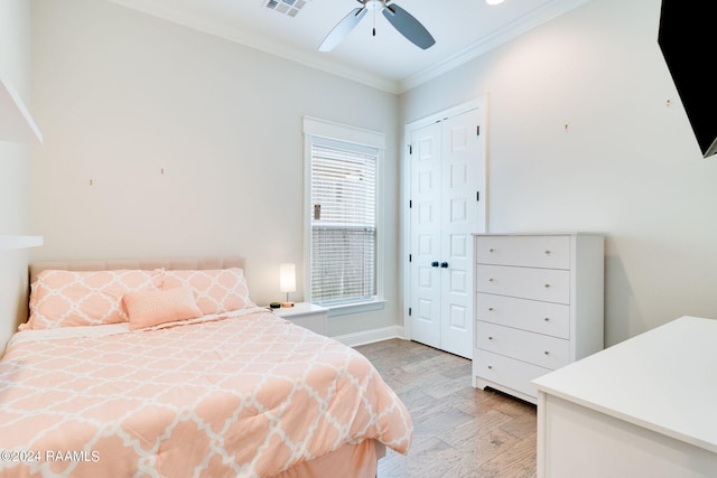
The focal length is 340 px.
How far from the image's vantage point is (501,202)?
10.6 feet

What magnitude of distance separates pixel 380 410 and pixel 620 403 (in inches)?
39.0

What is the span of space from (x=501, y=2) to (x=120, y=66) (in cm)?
307

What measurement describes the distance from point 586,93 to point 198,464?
3311mm

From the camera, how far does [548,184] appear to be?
9.46 feet

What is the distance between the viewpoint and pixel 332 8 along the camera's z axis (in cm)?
282

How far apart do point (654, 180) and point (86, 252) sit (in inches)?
161

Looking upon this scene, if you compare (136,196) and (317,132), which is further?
(317,132)

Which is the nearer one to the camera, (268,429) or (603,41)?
(268,429)

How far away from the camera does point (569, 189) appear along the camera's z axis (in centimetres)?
275

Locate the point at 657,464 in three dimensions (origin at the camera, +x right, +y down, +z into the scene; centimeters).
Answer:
(69, 52, 79)

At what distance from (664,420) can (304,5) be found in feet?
10.8

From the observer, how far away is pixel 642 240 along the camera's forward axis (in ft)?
7.72

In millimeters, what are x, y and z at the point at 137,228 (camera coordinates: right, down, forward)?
(-1783, -81, 2756)

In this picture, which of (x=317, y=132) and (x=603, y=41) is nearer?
(x=603, y=41)

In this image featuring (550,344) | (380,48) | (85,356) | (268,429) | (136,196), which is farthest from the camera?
(380,48)

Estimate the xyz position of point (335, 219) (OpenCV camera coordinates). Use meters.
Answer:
(-0.26, -0.21, 3.86)

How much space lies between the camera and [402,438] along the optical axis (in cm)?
160

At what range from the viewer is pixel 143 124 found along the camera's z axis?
278cm

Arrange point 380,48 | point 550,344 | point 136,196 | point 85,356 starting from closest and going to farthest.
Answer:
point 85,356, point 550,344, point 136,196, point 380,48

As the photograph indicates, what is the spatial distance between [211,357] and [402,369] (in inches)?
80.1

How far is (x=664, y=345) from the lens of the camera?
1372mm

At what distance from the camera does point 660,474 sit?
787 millimetres
